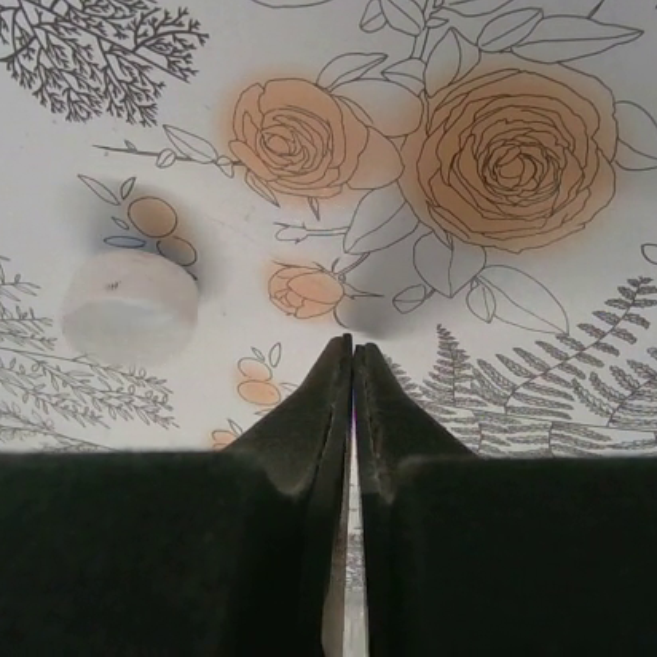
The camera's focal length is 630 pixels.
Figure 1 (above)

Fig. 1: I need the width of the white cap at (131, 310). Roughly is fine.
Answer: 3cm
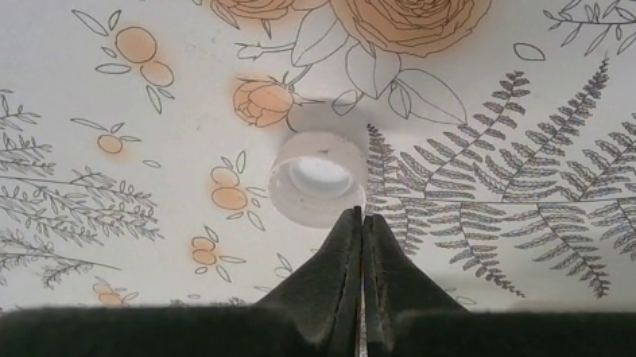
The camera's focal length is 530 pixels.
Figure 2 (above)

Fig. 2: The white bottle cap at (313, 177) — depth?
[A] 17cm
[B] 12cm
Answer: A
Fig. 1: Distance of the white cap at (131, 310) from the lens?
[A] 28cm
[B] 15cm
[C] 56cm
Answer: B
